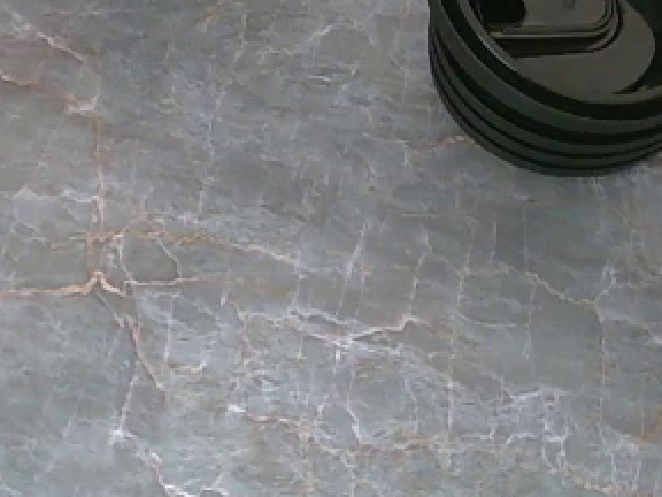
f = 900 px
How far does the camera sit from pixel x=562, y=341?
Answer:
282 mm.
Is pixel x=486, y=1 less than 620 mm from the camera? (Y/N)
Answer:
Y.
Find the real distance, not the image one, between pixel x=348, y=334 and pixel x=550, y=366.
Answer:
63 mm.
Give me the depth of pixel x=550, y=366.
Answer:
280 mm.
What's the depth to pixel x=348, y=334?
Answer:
290 mm.
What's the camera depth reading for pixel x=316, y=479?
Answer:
277 mm.
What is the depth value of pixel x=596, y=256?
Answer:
289 mm.
